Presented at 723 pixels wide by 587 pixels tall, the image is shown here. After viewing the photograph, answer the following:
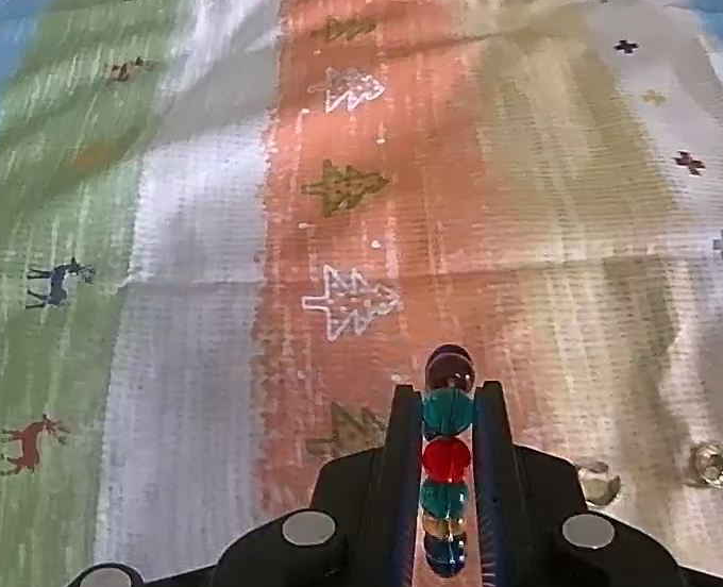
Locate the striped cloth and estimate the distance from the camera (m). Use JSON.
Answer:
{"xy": [180, 207], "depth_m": 0.317}

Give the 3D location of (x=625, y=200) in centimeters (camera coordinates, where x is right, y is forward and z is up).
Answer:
(13.7, 31.7, 4.8)

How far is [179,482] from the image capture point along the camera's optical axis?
24.6cm

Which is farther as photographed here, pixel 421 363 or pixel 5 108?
pixel 5 108

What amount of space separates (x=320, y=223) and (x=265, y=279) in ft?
0.131

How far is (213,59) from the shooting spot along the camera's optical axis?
385mm

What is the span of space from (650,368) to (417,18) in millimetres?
272

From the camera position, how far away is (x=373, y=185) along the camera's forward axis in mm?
329

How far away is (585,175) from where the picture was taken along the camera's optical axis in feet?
1.074

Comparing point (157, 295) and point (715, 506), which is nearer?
point (715, 506)

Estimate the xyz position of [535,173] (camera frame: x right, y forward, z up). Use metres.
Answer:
(0.091, 0.330, 0.063)

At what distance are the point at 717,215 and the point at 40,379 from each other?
0.345 meters

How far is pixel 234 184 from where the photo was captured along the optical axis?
32.7 centimetres

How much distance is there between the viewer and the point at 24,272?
297mm

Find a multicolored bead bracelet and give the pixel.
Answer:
[446,470]

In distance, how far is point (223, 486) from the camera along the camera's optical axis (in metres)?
0.245

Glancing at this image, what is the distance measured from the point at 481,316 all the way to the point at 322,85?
0.170 m

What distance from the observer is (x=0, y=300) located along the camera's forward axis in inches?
11.37

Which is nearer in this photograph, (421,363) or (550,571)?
(550,571)
